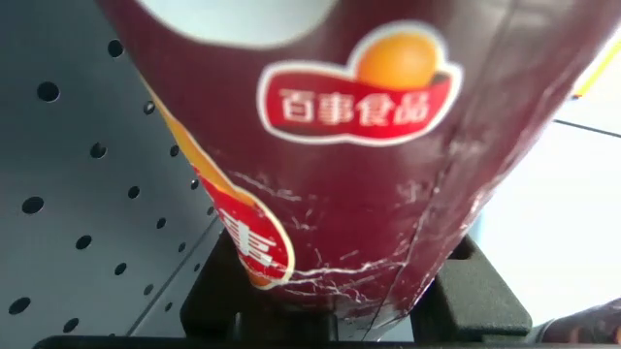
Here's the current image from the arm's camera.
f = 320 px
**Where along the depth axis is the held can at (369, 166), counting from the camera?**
1.5 inches

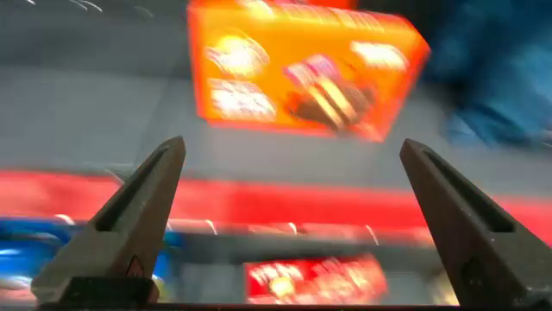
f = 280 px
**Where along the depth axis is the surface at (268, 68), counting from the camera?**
9.6 inches

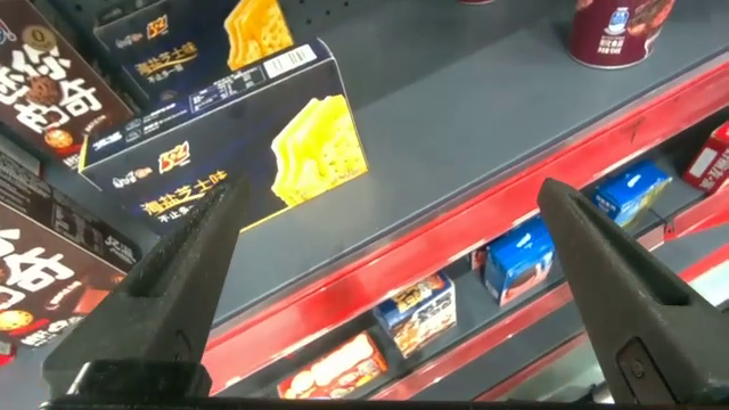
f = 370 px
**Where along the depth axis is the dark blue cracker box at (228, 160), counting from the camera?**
9.5 inches

